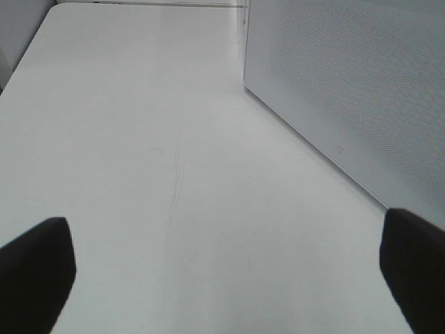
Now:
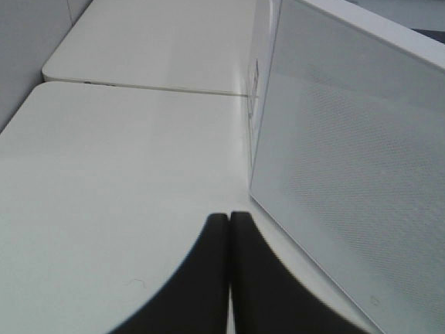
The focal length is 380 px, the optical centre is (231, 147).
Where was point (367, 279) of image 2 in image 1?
[334, 134]
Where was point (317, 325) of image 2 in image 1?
on the gripper
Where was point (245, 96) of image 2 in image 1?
[240, 6]
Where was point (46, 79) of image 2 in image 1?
[59, 1]
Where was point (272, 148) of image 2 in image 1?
[258, 38]
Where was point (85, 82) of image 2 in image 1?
[94, 2]
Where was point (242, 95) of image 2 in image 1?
[237, 6]
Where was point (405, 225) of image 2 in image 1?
[357, 79]
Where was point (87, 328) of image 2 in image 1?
[121, 180]
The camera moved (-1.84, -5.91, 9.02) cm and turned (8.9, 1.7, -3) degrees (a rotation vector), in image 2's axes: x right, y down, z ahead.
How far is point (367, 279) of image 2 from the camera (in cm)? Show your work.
Match in image 1: (334, 134)
Lens distortion: small
With the camera's turn undone = (334, 134) rotated by (-8.9, -1.7, 3) degrees = (322, 198)
Shift in y = 198 - 279 = -81 px
Pixels from centre = 198 - 147 = 51 px
Depth = (focal length × move down - pixels from centre × move ahead) / shift = (380 × (-5.91) - 51 × 9.02) / (-81) = (-2245.8 - 460.02) / (-81) = -2705.82 / (-81) = 33.4 cm
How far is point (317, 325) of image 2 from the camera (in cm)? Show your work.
Match in image 1: it moves with the camera, so can't triangulate
Depth by eye ≈ 6.3 cm
